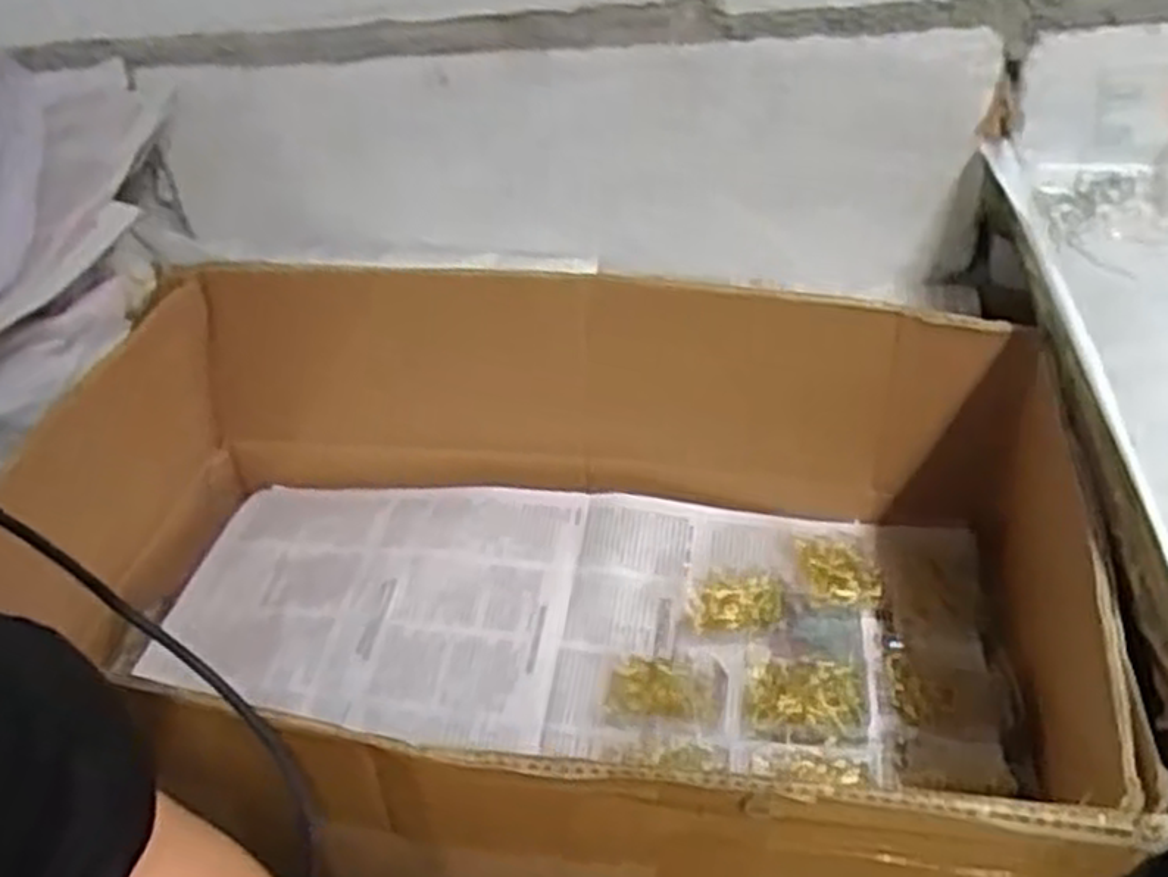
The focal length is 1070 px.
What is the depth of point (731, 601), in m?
0.712
